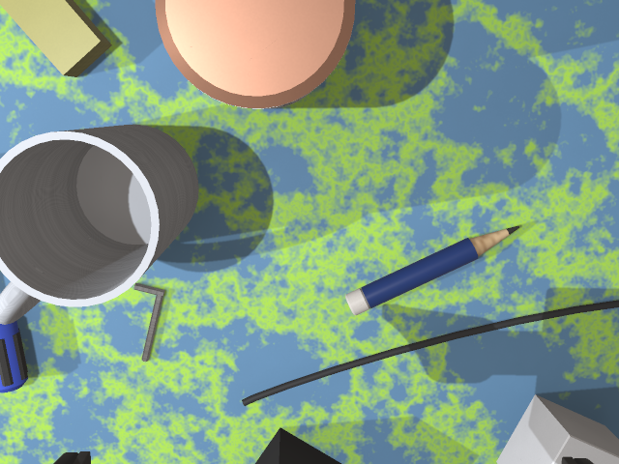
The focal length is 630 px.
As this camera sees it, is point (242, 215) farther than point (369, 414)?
No

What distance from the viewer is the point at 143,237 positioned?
0.338 meters

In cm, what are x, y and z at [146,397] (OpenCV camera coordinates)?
(-9.3, 9.5, 36.0)

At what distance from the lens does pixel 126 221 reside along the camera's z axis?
0.336 m

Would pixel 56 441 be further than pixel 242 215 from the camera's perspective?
Yes

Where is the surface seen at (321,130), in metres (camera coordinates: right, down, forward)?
(0.006, -0.054, 0.334)

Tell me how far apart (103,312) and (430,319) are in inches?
7.16

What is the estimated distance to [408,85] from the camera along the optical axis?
33.1 cm

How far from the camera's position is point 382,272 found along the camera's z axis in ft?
1.147

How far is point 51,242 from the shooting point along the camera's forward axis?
282 mm

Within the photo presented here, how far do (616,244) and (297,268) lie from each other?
0.575 feet

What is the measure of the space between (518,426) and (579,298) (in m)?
0.082

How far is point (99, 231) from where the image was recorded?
0.336m

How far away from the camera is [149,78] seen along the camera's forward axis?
12.84 inches

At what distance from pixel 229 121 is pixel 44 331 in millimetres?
156

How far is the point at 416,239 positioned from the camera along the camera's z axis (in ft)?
1.137
